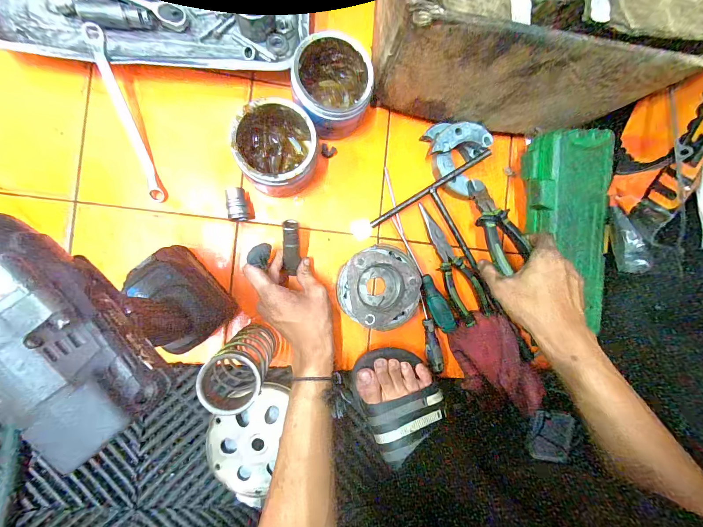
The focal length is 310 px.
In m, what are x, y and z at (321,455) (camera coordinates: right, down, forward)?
(-0.030, 0.193, 0.316)

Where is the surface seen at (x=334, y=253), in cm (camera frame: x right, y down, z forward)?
(-2.5, -1.5, 45.7)

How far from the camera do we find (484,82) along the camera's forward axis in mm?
364

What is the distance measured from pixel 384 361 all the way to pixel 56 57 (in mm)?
570

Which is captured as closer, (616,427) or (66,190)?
(616,427)

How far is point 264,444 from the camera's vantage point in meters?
0.381

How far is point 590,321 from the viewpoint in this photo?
0.455m

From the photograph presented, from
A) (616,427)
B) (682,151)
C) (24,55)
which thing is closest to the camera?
(616,427)

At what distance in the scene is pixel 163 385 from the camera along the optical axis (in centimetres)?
18.5

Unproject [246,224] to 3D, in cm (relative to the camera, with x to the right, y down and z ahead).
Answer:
(-14.5, -5.4, 43.3)

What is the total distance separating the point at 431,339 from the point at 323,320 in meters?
0.175

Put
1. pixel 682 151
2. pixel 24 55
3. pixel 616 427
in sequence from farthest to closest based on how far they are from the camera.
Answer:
pixel 24 55 > pixel 682 151 > pixel 616 427

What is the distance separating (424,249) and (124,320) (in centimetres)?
38.6

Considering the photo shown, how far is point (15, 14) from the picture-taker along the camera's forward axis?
0.380 metres

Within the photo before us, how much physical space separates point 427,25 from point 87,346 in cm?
36.1

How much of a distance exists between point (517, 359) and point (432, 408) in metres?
0.134

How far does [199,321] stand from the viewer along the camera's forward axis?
1.128 feet

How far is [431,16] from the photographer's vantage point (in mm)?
285

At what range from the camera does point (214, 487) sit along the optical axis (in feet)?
1.403

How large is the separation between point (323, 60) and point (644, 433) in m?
0.549

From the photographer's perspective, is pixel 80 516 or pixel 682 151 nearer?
pixel 682 151

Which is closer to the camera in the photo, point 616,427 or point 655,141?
point 616,427

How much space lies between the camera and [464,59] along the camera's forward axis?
0.331 metres
